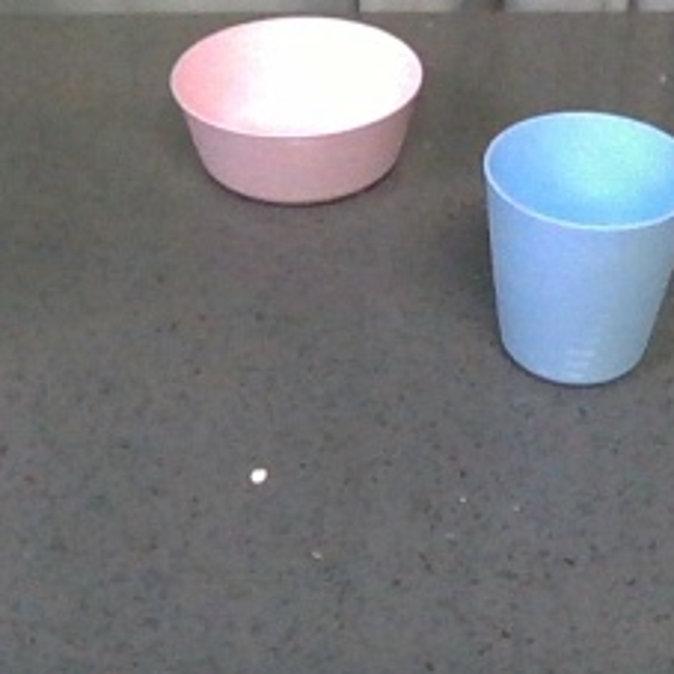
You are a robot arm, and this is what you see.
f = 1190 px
Looking through the camera, the cup @ <592, 191> is about 47.3cm away.
Looking through the camera, the pink bowl is about 63.9cm away.
The breadth of the pink bowl is about 11.7cm.
Taking depth into account, the pink bowl @ <295, 102> and the cup @ <592, 191> are 21.6cm apart.
